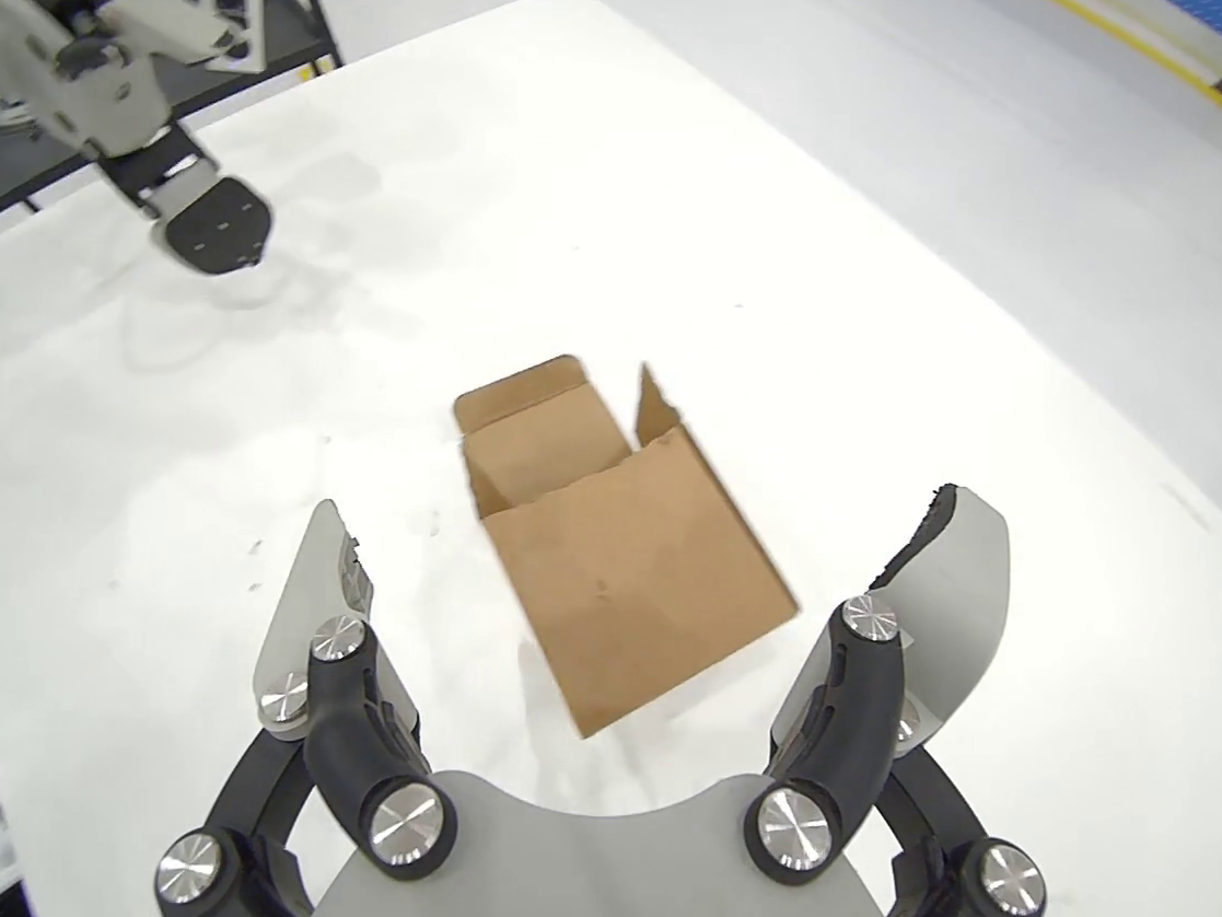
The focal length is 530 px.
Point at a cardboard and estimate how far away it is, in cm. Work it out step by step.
Pixel: (640, 577)
Edges: (509, 575), (706, 462)
Size in pixels = sqrt((706 - 509)^2 + (575 - 462)^2) = 227 px
Physical size: about 8.2 cm
Distance = focal length * physical size / size in pixels = 530 * 8.2 / 227 = 19.1 cm
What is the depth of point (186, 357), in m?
0.308
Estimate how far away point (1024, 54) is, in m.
1.593
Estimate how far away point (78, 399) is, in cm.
29.8
